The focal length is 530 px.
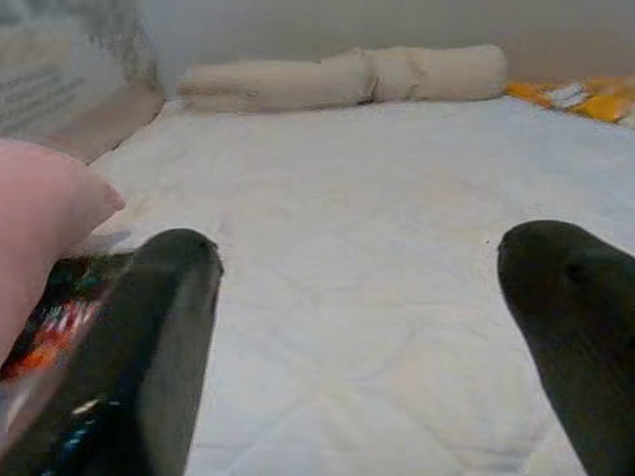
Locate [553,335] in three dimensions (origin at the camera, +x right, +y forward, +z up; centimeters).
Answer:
(3.7, 8.4, -1.5)

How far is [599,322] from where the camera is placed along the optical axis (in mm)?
73

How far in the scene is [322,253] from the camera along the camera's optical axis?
614 mm

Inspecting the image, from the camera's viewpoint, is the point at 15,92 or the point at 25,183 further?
the point at 15,92

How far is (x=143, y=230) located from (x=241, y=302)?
23.3 centimetres

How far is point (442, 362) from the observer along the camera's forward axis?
436mm

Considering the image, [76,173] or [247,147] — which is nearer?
[76,173]

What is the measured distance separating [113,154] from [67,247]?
22.72 inches

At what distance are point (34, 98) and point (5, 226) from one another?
0.585 meters

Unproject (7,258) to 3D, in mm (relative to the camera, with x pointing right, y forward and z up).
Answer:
(-240, 415, -15)

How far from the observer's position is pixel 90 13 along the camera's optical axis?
1.182 meters

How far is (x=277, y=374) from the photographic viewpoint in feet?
1.405

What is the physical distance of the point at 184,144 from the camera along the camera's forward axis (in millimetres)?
1085

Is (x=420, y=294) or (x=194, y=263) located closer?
(x=194, y=263)

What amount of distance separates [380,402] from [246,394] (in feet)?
0.336

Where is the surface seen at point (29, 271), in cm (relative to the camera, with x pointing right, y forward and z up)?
(-23.5, 43.7, -2.7)

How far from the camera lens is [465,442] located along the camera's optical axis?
1.246 ft

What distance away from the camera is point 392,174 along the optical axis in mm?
853

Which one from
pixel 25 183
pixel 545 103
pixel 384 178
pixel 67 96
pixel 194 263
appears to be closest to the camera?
pixel 194 263

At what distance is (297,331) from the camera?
18.74 inches

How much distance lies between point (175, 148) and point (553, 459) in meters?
0.880

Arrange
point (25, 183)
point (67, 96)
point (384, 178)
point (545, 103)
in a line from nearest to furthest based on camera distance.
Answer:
point (25, 183), point (384, 178), point (67, 96), point (545, 103)

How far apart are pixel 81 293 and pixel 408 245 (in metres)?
0.353
